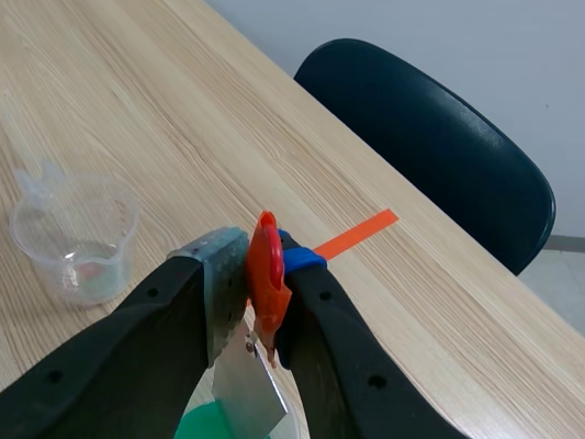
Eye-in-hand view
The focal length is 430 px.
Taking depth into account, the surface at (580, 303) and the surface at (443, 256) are 122.3 centimetres apart.
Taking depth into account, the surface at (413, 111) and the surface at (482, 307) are 28.1 centimetres apart.
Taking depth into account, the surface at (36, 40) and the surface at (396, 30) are 66.8 centimetres apart.
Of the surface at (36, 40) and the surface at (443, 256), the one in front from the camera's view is the surface at (443, 256).
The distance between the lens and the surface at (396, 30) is 90.8 centimetres.
